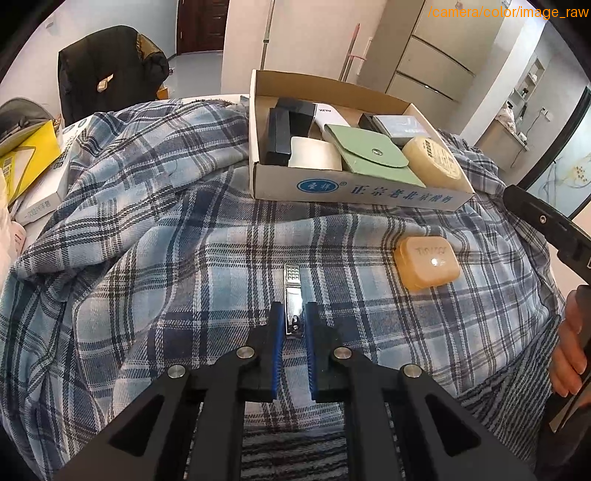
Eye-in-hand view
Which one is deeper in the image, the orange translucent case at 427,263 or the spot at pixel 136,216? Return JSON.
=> {"estimate": "orange translucent case at 427,263"}
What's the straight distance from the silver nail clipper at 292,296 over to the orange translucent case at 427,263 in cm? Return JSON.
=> {"estimate_cm": 10.5}
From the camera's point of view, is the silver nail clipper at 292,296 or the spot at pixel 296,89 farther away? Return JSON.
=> {"estimate": "spot at pixel 296,89"}
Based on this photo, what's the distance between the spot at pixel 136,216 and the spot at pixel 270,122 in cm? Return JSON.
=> {"estimate_cm": 12.7}
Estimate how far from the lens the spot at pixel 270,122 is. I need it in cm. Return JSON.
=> {"estimate_cm": 16.8}
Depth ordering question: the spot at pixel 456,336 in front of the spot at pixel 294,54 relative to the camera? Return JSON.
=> {"estimate": true}
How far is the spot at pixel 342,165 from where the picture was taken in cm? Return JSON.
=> {"estimate_cm": 17.2}
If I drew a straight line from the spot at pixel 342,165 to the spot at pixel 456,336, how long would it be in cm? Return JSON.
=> {"estimate_cm": 17.3}
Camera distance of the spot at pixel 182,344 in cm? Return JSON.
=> {"estimate_cm": 10.1}
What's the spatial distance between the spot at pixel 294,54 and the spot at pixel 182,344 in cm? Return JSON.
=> {"estimate_cm": 162.2}
